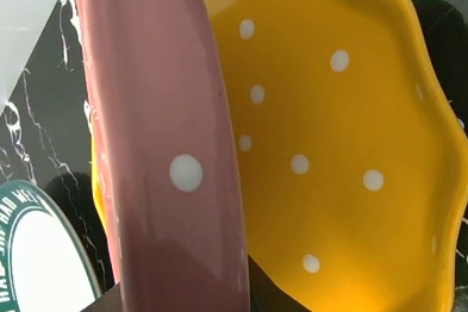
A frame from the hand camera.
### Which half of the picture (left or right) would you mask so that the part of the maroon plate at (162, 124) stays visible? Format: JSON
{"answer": "right"}

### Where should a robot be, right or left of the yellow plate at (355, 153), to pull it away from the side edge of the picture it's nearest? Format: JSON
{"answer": "left"}

